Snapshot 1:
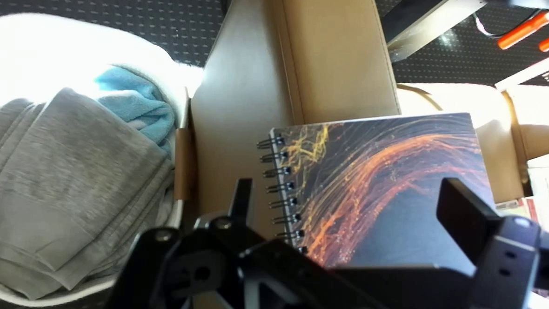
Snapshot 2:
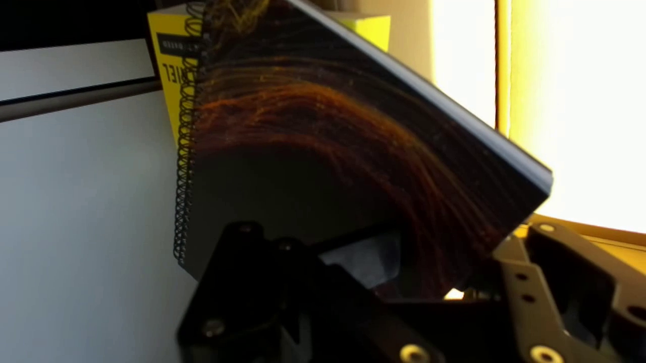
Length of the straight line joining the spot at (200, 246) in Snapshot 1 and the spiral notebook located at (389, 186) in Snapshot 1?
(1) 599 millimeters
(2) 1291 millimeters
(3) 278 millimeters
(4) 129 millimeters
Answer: (4) 129 millimeters
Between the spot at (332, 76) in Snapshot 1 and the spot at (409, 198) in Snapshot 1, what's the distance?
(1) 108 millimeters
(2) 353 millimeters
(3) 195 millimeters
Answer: (1) 108 millimeters
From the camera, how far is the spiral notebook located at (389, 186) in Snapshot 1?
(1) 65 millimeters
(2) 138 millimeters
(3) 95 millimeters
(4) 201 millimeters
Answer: (4) 201 millimeters
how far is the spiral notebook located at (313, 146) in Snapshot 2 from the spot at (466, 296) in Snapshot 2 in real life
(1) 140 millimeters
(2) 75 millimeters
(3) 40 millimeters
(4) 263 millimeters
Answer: (2) 75 millimeters
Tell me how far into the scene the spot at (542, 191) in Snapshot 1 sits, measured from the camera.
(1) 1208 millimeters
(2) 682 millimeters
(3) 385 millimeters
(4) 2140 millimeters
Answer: (2) 682 millimeters
